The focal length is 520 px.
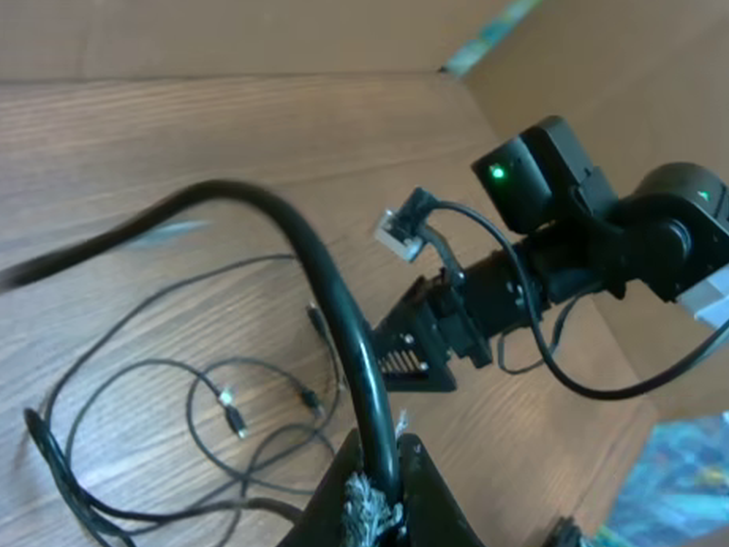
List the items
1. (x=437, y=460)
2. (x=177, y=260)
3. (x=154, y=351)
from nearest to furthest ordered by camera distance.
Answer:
(x=154, y=351) → (x=177, y=260) → (x=437, y=460)

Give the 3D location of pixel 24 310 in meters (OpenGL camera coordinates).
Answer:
(-0.288, -0.032, -0.449)

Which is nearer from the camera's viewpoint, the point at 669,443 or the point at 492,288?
the point at 492,288

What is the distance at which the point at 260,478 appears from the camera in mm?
501

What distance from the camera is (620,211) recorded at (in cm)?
32.4

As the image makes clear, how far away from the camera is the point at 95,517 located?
1.363 ft

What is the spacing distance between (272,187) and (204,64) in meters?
0.174

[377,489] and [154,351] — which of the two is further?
[154,351]

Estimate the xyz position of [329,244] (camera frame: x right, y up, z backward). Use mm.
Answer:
(-45, 38, -675)

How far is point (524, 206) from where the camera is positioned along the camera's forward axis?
0.354 meters

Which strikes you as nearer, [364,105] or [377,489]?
[377,489]

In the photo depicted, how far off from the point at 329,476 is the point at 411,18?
33.20 inches

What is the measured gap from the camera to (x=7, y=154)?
49.4cm

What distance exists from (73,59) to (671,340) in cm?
102.5

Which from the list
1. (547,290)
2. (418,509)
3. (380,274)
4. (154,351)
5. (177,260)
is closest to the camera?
(418,509)

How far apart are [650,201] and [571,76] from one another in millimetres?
733

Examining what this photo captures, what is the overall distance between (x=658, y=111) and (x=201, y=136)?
738 millimetres

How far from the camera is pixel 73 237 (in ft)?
1.630

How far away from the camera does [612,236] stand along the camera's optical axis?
321 mm

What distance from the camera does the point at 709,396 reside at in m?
0.922

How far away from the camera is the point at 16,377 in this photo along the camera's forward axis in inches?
16.79

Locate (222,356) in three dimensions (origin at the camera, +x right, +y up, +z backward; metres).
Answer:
(-0.144, -0.084, -0.531)

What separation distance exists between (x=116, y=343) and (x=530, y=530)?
56.1cm
